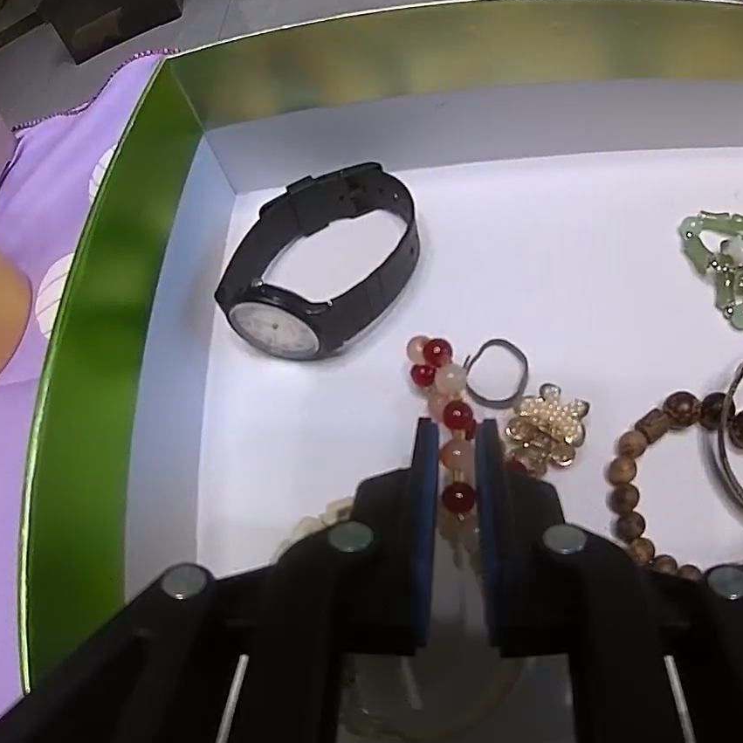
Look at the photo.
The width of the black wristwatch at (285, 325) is 74mm.
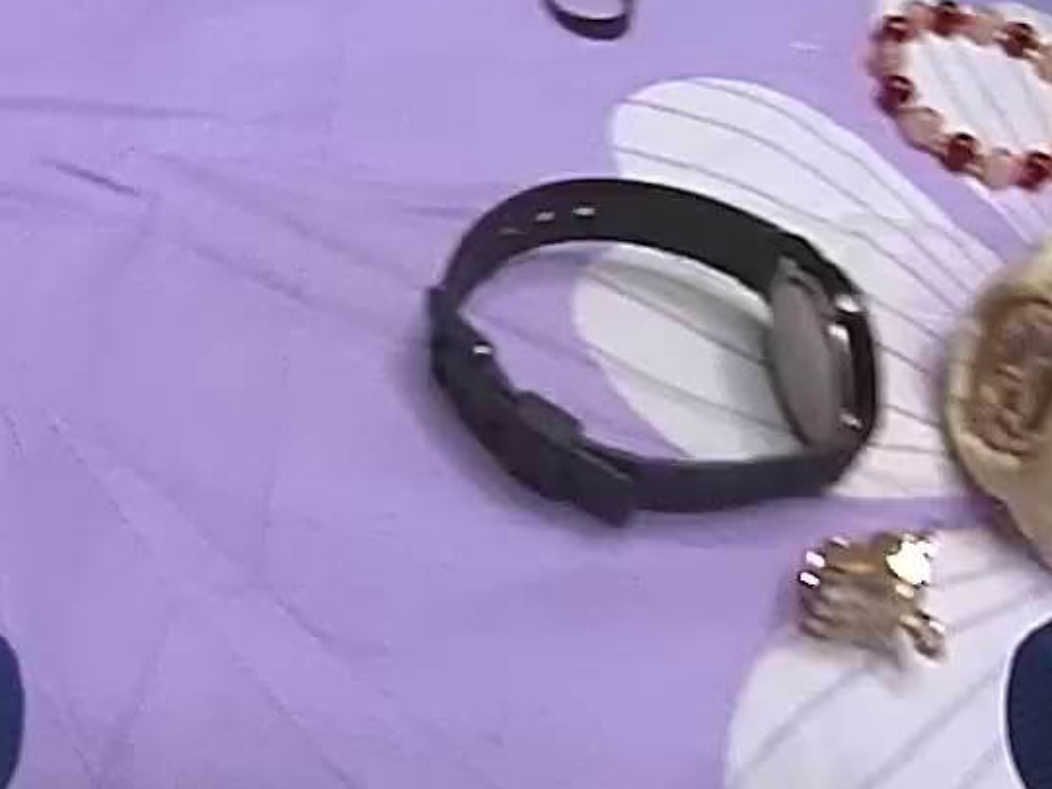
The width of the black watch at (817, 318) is 70mm.
